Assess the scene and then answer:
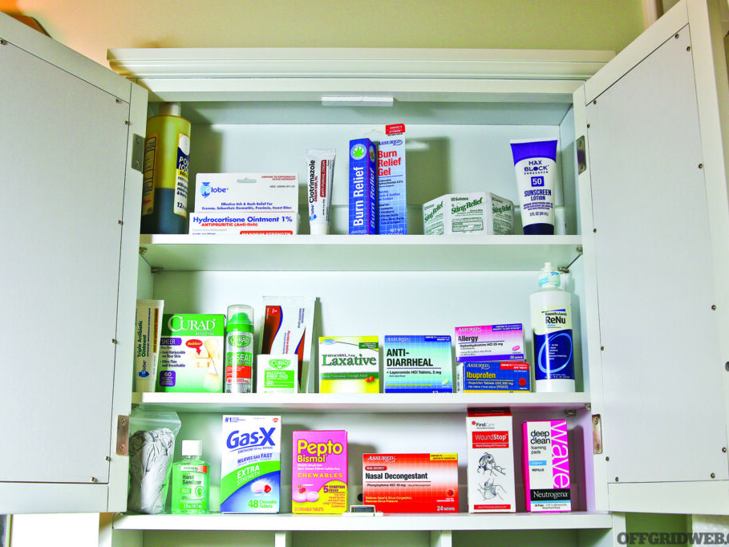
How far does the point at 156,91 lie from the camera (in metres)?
1.47

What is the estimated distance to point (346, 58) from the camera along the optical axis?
1.46m

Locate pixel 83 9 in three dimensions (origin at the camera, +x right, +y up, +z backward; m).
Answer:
(-0.61, 0.58, -1.63)

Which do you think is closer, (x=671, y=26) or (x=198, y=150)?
(x=671, y=26)

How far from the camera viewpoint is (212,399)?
1338 mm

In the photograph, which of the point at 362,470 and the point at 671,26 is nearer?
the point at 671,26

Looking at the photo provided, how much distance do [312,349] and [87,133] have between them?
599 millimetres

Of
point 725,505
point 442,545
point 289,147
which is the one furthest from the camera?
point 289,147

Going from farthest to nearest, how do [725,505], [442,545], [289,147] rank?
[289,147]
[442,545]
[725,505]

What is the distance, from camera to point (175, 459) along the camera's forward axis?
1.50 meters

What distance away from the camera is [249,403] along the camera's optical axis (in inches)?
53.0

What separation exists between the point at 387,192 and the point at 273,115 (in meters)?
0.32

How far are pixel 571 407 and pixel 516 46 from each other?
0.77m

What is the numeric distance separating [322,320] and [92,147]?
0.56 metres

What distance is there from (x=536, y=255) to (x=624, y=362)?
31cm

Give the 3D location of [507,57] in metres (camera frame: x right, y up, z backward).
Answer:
(0.28, 0.42, -1.47)

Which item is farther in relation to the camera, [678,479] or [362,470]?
[362,470]

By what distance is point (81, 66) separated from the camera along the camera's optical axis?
1.32 meters

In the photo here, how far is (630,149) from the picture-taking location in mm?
1271

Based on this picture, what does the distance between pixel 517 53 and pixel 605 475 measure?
0.81 meters

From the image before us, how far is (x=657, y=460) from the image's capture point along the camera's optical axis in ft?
3.81

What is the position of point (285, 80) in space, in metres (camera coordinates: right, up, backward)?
(-0.15, 0.38, -1.47)

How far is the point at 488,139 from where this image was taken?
1.65 metres
